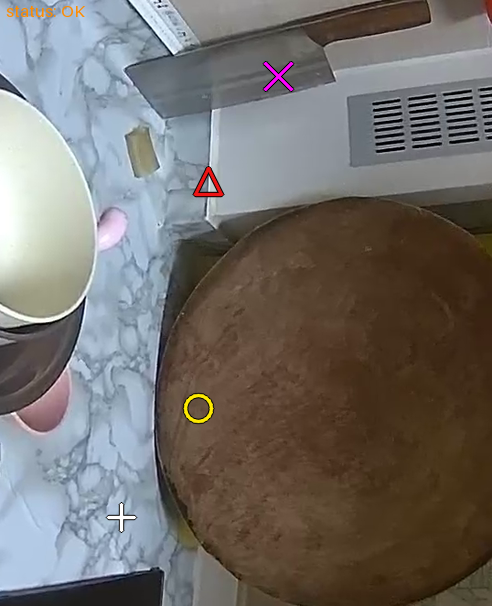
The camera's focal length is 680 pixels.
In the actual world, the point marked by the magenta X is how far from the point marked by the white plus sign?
18.0 inches
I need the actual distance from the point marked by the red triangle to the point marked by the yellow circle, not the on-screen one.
9.2 inches
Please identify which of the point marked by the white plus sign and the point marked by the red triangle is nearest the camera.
the point marked by the white plus sign
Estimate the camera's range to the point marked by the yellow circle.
26.2 inches
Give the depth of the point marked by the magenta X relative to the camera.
26.1 inches
